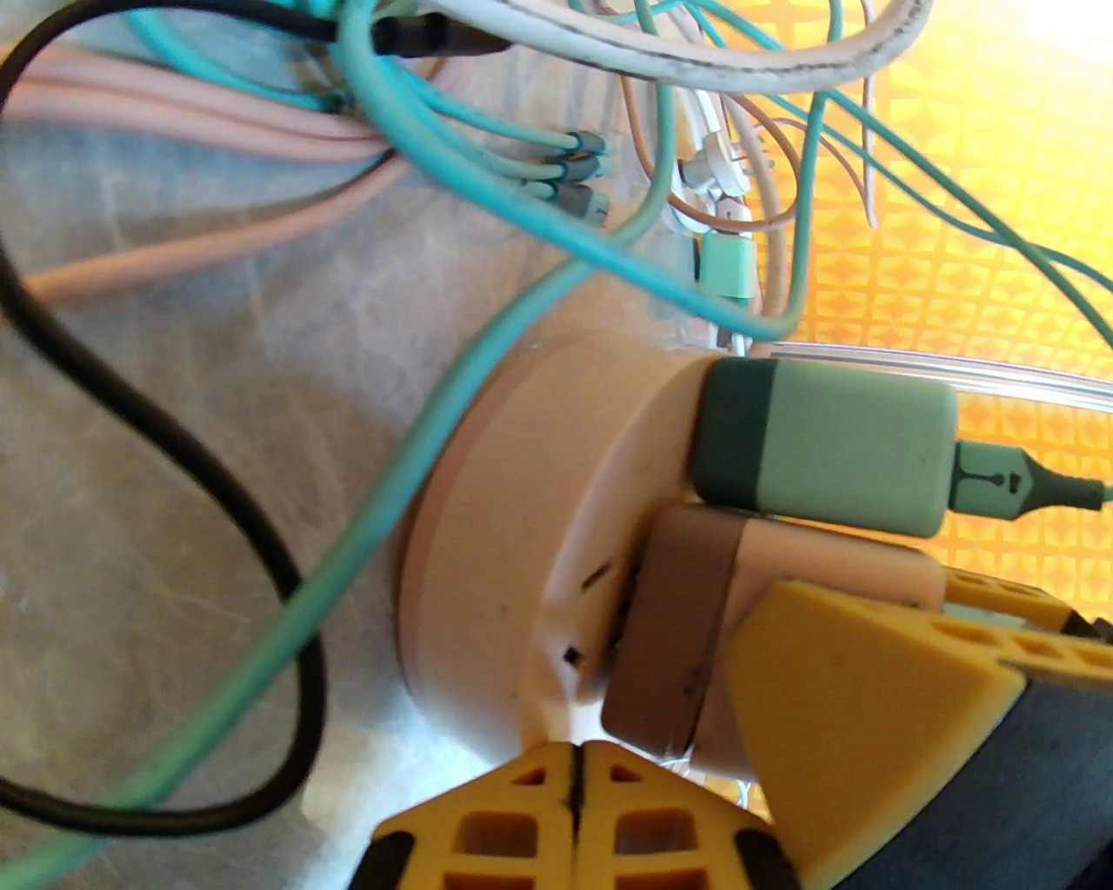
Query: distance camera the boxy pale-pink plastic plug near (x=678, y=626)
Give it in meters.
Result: 0.084
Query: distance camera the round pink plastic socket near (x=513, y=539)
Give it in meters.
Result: 0.080
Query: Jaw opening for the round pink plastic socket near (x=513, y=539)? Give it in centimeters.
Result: 3.5
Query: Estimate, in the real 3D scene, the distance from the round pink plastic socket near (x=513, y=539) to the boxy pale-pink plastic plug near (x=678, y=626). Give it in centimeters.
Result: 2.8
